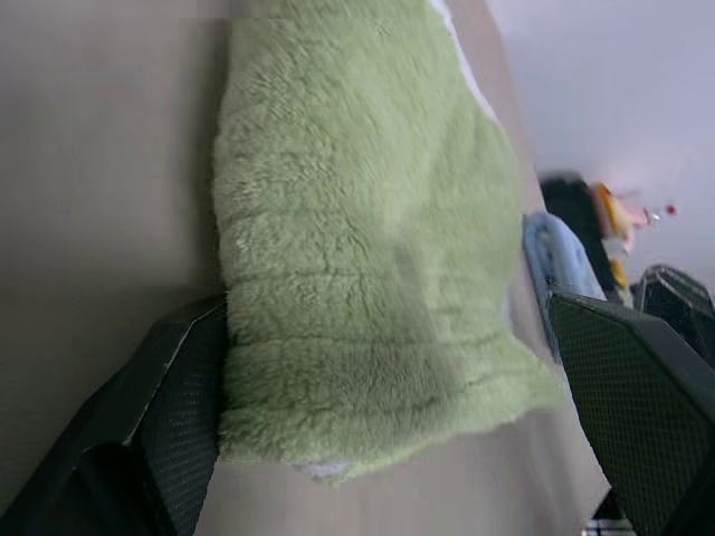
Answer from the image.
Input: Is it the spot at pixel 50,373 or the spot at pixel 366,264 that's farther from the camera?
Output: The farther one is the spot at pixel 366,264.
